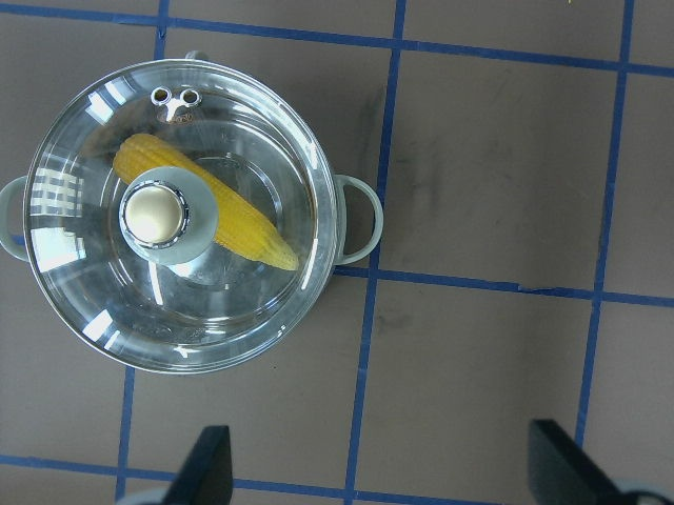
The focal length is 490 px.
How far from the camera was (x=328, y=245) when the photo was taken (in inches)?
15.10

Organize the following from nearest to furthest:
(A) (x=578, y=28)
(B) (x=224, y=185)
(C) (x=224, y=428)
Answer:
(C) (x=224, y=428), (B) (x=224, y=185), (A) (x=578, y=28)

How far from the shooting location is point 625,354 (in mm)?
511

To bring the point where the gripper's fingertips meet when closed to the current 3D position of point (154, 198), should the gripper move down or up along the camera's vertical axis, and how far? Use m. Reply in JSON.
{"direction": "up", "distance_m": 0.092}

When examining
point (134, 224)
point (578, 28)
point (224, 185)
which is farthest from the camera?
point (578, 28)

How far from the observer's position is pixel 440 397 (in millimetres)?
513

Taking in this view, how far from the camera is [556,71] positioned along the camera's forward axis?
49.9 cm

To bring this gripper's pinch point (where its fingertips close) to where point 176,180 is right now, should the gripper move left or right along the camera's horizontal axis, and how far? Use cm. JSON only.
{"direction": "left", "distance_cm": 12.3}

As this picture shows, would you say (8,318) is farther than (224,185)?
Yes

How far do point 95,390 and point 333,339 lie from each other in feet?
0.847

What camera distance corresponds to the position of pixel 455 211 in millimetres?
505

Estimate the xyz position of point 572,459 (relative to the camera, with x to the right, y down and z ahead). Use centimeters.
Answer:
(5.6, 5.2, 11.9)

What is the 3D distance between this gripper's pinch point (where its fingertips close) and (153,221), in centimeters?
21.4

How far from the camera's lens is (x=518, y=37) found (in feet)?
1.633

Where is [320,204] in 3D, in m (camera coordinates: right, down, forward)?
(-0.018, -0.035, 0.382)

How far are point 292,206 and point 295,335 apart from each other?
144 millimetres

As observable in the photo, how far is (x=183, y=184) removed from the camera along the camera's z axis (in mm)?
326

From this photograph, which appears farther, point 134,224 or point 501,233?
point 501,233

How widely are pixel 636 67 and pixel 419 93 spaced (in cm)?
22.6

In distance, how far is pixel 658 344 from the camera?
0.511 m

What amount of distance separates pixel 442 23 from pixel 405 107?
0.093 m

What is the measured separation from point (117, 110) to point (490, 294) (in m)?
0.388

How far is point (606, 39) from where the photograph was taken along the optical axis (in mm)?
498

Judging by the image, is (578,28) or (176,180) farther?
(578,28)

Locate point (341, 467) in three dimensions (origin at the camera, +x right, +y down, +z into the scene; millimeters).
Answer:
(-2, 232, 517)

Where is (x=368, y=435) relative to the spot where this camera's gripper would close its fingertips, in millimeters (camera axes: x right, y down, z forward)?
(15, 137, 355)

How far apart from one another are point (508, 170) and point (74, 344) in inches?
19.27
